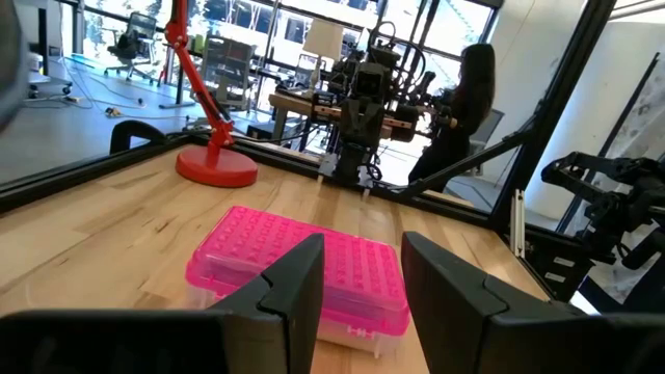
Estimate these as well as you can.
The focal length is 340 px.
required lateral move for the pink lid = left
approach-axis distance from the jaw tips to the pink lid = 21 cm
